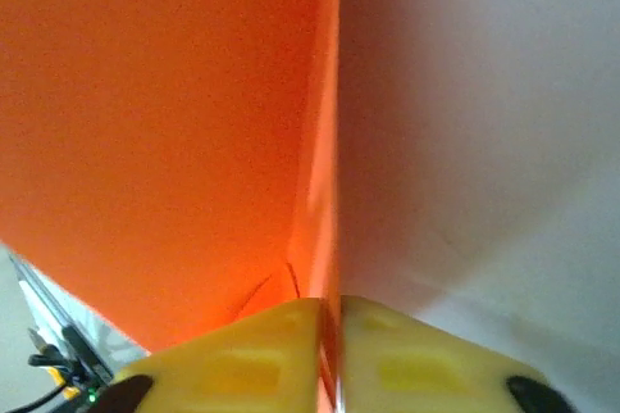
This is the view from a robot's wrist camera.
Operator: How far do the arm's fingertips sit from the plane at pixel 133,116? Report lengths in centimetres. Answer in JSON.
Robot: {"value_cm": 5.1}
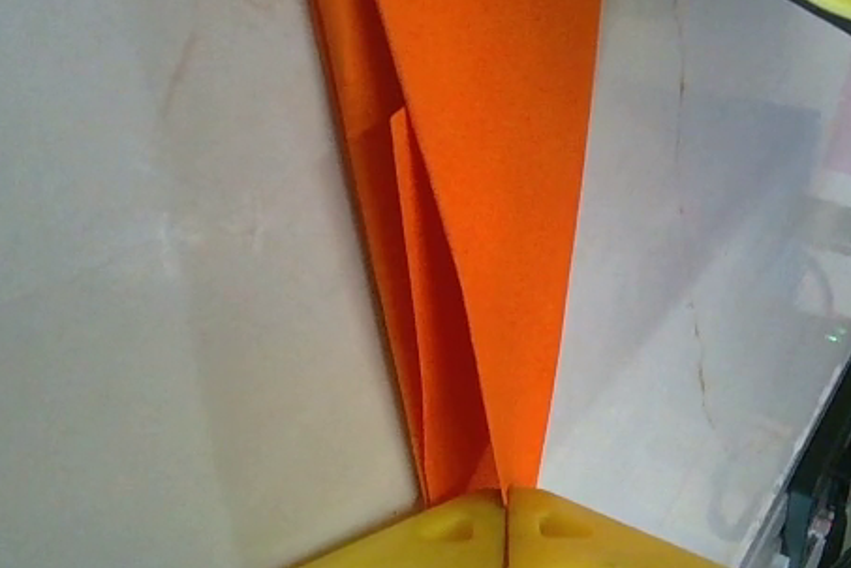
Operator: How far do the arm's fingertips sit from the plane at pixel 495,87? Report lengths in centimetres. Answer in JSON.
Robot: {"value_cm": 5.5}
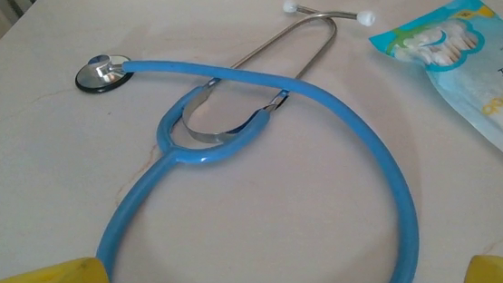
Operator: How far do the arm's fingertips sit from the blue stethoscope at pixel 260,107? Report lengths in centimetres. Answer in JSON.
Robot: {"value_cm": 15.4}
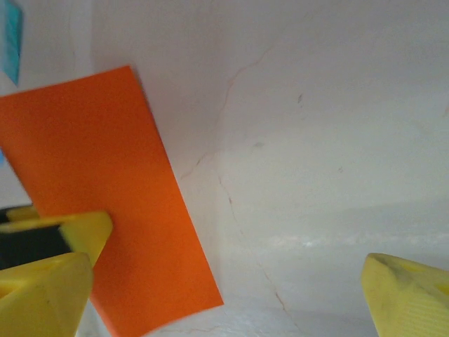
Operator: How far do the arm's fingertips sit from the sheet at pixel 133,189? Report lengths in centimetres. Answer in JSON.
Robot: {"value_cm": 13.4}
